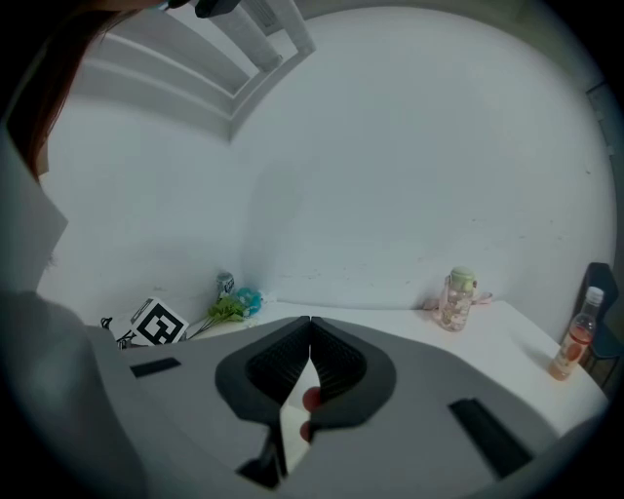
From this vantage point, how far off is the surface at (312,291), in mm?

591

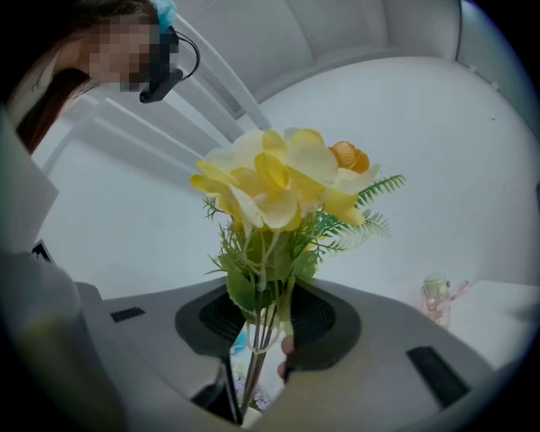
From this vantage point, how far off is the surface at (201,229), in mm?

677

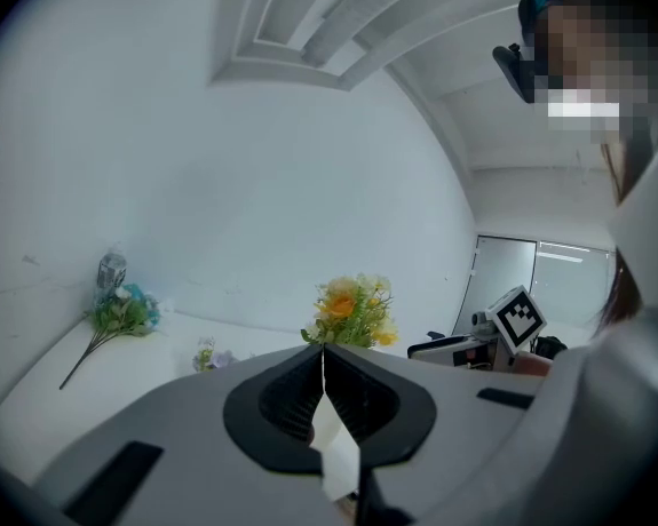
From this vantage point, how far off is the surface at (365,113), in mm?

770

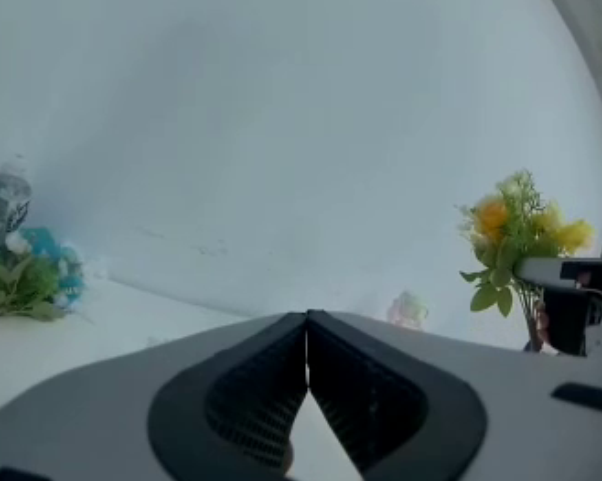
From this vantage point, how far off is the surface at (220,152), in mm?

528

